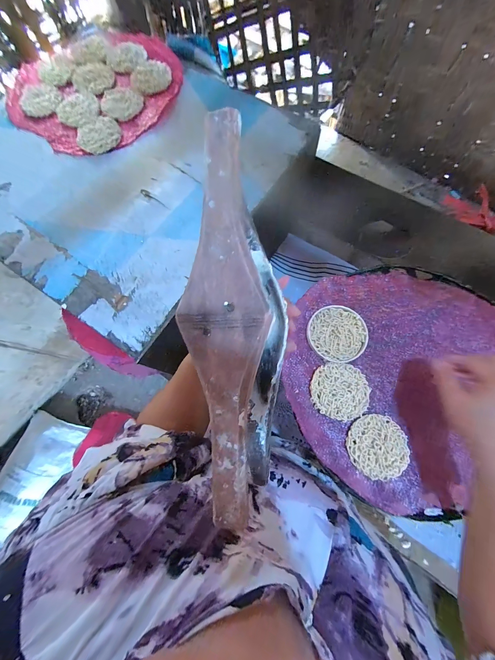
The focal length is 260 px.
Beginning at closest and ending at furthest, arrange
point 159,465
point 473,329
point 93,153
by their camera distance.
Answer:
point 159,465 < point 473,329 < point 93,153

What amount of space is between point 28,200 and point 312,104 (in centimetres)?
61.4

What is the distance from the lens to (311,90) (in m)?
0.573

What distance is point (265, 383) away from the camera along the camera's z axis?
216mm

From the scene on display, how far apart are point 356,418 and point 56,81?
82.7 cm

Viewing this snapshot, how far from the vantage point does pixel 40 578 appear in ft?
0.492

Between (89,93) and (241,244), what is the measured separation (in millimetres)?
615

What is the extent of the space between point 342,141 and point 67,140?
24.21 inches

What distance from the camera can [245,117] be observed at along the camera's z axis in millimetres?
485

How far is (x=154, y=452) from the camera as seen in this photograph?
242mm

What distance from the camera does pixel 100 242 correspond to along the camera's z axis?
42.1 centimetres

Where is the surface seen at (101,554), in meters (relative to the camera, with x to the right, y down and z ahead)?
(-0.095, 0.147, 0.168)

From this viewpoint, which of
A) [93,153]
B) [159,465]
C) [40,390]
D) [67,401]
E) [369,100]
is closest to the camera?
[159,465]

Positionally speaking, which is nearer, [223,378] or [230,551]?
[223,378]

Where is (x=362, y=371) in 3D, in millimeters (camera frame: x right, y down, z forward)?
(171, 62, 381)

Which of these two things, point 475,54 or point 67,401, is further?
point 67,401

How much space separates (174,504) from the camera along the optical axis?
211 millimetres

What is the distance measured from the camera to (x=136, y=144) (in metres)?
0.470

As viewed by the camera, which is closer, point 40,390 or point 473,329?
point 473,329

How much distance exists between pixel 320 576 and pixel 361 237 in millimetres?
661

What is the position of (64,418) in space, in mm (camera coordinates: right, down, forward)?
(-953, 459, 1335)

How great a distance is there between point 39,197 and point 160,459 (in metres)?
0.496

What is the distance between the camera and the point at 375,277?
421 millimetres
